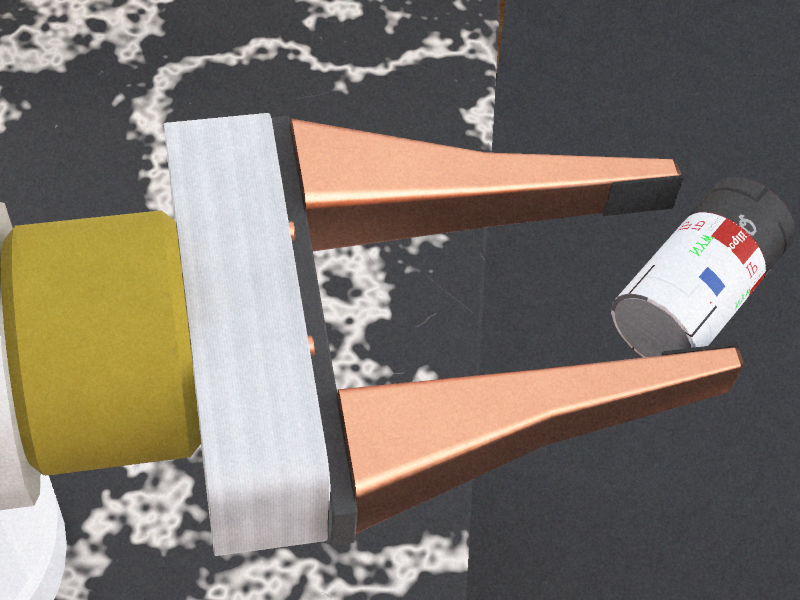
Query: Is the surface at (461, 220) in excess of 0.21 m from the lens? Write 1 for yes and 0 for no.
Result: 1
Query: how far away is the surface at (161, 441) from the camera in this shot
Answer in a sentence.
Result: It's about 0.374 m away.
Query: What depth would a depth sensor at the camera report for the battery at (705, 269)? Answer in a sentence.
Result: That's 0.398 m.
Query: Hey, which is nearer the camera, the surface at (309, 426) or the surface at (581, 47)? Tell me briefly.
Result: The surface at (309, 426), by the look of it.
